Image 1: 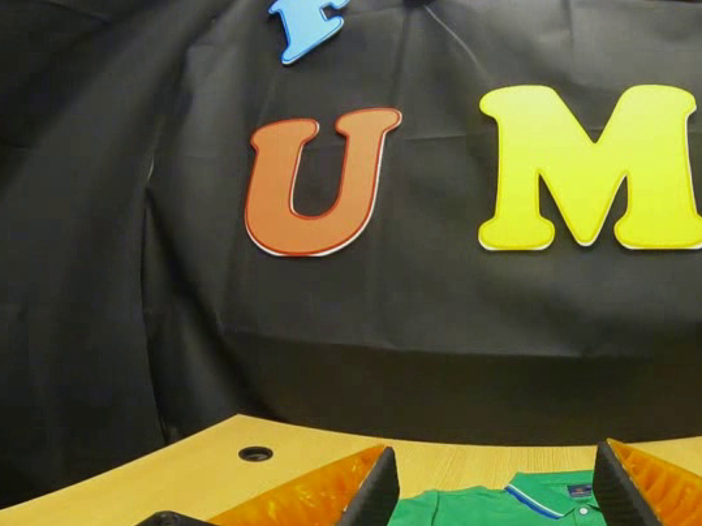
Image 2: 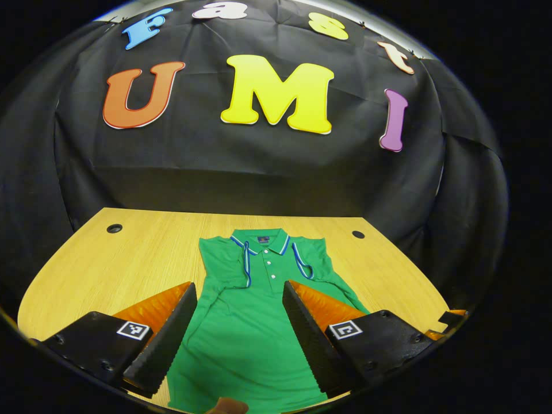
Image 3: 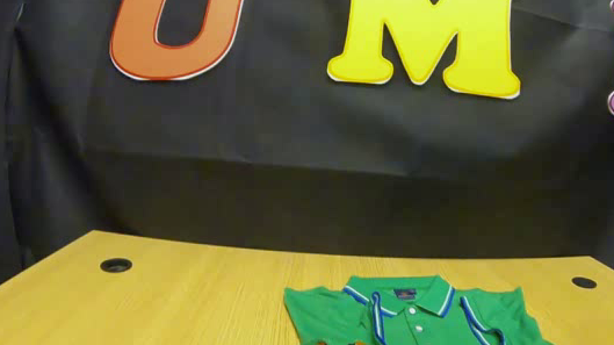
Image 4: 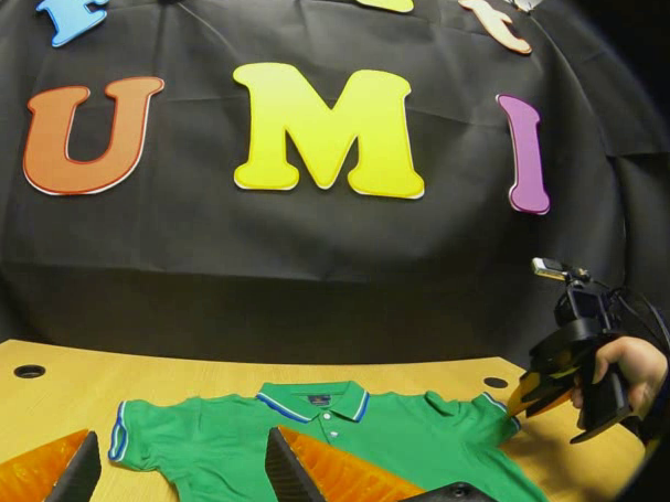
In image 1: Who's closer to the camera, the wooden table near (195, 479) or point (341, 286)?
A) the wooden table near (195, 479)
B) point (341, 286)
A
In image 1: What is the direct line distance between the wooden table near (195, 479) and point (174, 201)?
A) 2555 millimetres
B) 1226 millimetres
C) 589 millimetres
C
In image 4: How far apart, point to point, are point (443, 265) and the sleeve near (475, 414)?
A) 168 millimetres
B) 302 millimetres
B
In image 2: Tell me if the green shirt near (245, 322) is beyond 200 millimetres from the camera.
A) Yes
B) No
A
